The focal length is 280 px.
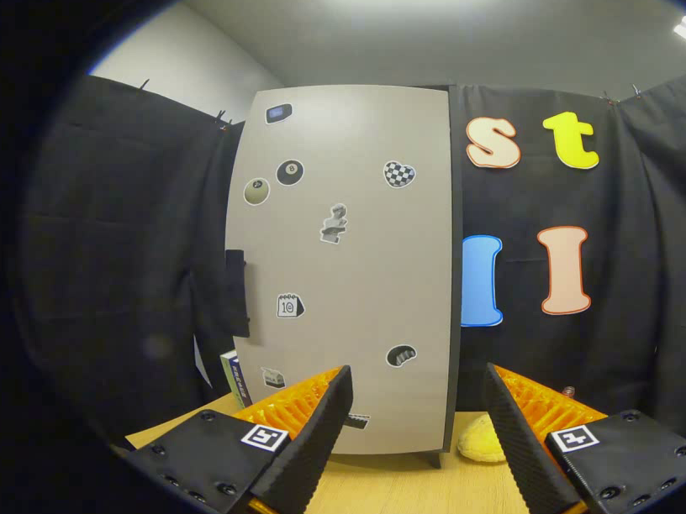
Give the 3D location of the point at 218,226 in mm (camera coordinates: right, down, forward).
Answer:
(-535, -144, 1081)

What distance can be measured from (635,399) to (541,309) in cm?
59.4

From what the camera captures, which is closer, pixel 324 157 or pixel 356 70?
pixel 324 157

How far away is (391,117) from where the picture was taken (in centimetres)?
34.2

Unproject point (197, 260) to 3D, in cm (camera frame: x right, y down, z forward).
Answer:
(-63.7, 1.4, 107.5)

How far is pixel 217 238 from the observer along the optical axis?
1.075 meters

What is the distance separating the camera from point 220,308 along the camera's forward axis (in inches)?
41.11

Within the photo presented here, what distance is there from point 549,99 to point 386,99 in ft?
2.687

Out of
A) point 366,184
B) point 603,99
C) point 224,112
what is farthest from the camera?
point 224,112

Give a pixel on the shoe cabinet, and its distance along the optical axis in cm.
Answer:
(347, 268), 35.2 cm

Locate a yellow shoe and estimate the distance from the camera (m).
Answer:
[480, 442], 0.436 m

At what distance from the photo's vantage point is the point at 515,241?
704 millimetres

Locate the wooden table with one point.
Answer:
(393, 507)

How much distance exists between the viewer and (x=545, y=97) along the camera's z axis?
0.642 meters

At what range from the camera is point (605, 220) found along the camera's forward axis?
0.547 m

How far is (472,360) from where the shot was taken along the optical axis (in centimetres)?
74.4

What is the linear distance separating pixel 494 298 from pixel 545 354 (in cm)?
27.7

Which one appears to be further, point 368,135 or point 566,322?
point 566,322

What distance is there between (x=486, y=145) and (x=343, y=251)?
735 mm

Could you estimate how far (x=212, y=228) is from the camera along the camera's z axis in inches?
42.68
